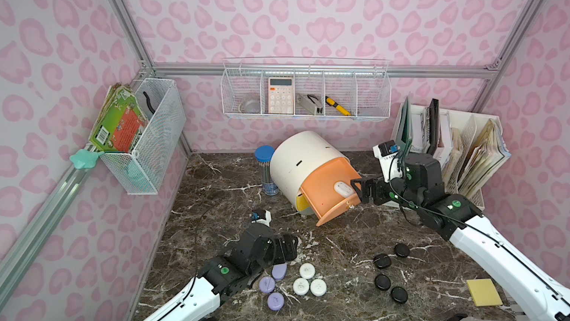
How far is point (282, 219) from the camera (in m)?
1.019
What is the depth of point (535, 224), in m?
0.854
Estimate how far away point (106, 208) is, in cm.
78.4
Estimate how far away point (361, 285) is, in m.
0.862
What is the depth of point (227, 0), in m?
0.825
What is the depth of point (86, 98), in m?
0.719
